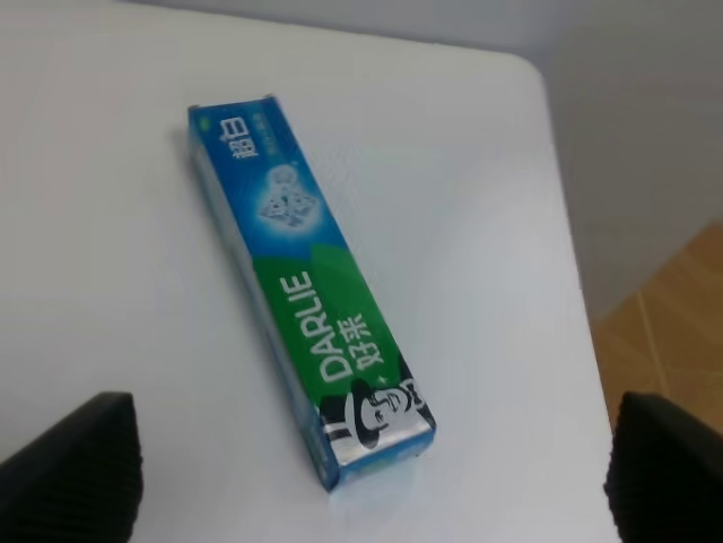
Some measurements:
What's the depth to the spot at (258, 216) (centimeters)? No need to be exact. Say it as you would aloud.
Thirty-nine centimetres.

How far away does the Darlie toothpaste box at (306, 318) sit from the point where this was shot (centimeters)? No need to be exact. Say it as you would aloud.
Thirty-six centimetres.

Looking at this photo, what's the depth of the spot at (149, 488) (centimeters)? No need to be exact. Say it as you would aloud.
Thirty-four centimetres.

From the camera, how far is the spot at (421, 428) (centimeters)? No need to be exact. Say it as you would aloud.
Thirty-four centimetres.

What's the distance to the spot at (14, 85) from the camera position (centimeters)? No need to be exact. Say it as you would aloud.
Forty-six centimetres.

